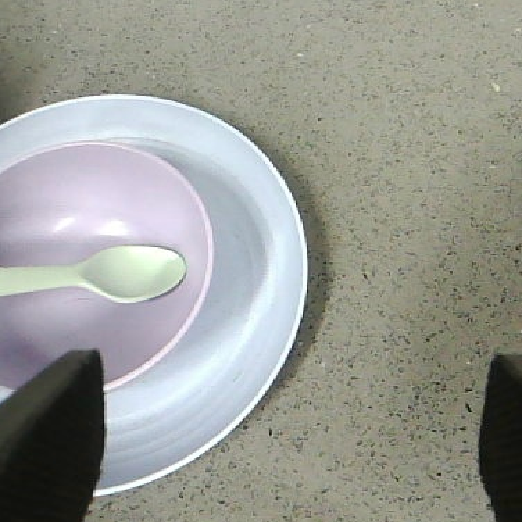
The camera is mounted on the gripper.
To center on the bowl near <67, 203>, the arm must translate left.
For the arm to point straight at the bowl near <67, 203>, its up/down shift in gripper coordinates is 5.2 centimetres down.
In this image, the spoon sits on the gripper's left.
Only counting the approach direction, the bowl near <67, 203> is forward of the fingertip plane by 26.0 centimetres.
